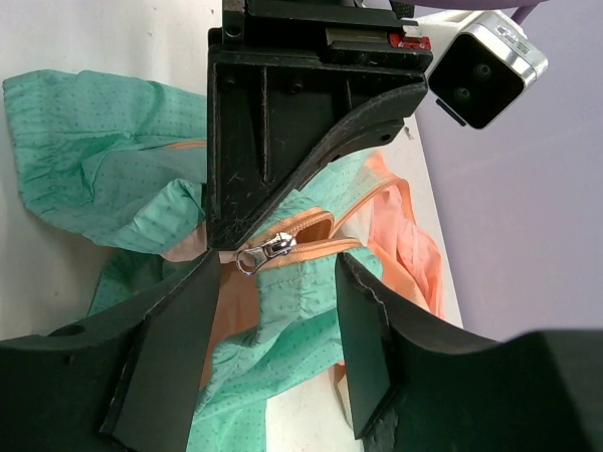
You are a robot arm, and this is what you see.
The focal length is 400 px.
From the fingertips, the distance to the silver zipper slider at (253, 258) comes to 21 millimetres.
